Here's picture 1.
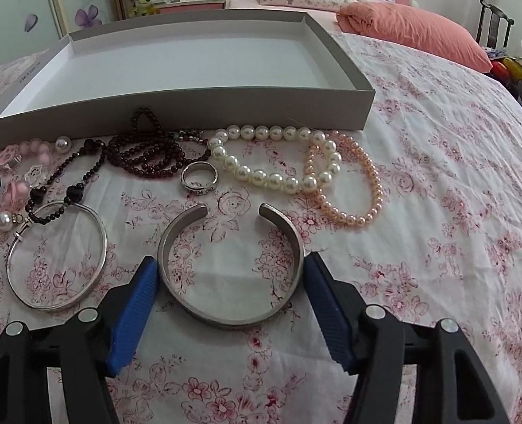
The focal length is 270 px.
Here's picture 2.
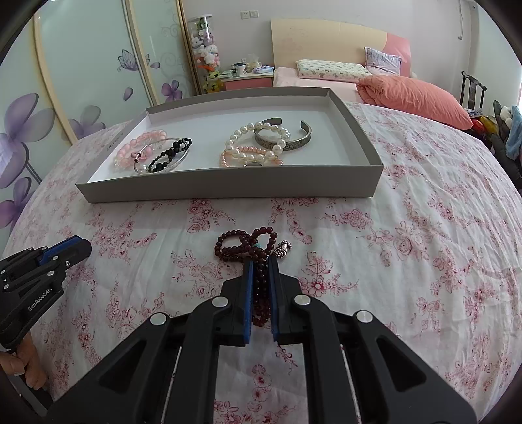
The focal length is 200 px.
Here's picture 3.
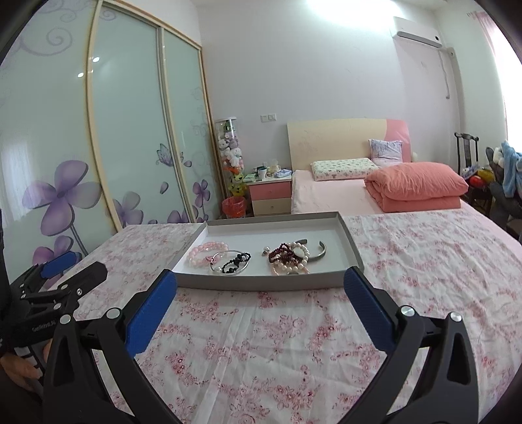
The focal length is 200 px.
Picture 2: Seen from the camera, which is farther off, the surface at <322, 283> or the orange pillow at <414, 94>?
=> the orange pillow at <414, 94>
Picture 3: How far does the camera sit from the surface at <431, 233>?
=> roughly 33.0 cm
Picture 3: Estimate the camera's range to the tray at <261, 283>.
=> roughly 28.1 cm
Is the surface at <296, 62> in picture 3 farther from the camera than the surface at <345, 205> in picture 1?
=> yep
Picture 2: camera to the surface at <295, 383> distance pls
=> roughly 7.9 cm
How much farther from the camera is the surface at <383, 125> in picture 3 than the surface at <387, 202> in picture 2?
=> 168.8 cm
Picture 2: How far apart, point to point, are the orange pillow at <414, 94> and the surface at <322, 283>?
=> roughly 115.8 cm
